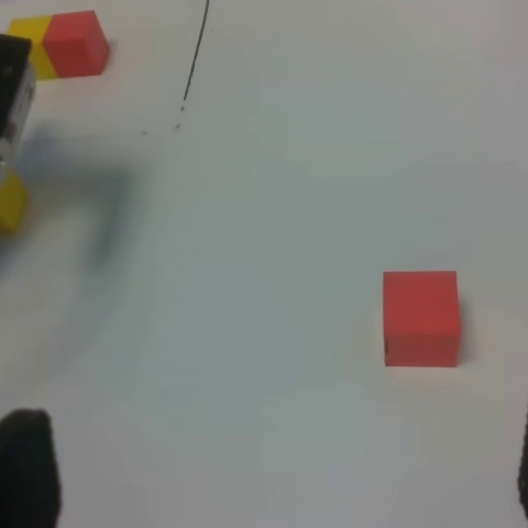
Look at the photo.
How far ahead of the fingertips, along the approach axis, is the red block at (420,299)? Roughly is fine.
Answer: 22 centimetres
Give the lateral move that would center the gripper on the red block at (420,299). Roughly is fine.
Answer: right 9 centimetres
